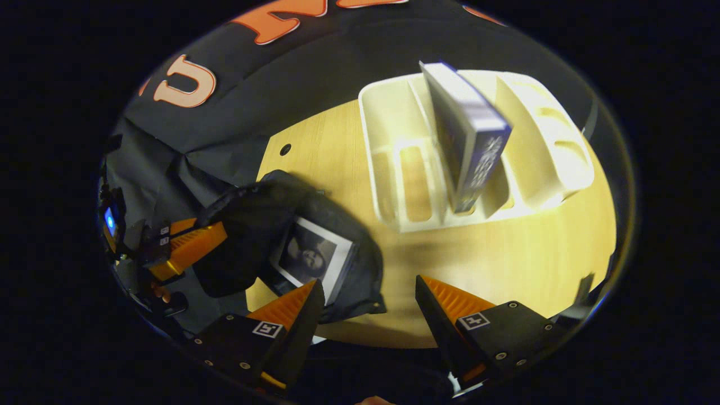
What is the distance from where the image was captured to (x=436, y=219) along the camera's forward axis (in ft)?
1.005

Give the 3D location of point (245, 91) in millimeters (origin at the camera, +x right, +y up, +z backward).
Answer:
(-351, 397, -346)

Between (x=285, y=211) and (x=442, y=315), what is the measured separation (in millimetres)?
330

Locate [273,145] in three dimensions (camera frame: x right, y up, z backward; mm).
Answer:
(-350, 277, -615)

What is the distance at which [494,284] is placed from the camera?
22.1 centimetres

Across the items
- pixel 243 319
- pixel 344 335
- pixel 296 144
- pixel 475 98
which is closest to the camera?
pixel 243 319

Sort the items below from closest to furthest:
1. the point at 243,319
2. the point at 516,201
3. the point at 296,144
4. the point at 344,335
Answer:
the point at 243,319 → the point at 516,201 → the point at 344,335 → the point at 296,144

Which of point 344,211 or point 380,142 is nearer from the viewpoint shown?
point 380,142

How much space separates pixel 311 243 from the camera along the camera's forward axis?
1.123ft

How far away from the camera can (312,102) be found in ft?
1.581

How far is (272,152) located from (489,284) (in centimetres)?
77.9

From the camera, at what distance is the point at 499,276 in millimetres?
221

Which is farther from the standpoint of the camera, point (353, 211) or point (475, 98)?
point (353, 211)

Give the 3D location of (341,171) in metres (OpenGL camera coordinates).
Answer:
(-0.047, 0.096, -0.425)

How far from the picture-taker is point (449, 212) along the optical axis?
0.978 ft

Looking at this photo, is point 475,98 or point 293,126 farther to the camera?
point 293,126

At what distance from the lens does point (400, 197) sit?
342 millimetres

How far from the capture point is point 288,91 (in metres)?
0.403

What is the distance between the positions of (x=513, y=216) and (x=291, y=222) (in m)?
0.448

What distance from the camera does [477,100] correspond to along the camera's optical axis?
0.300 feet

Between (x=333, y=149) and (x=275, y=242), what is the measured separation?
0.309 metres

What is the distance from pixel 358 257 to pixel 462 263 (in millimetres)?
185

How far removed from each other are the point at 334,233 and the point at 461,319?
0.282m
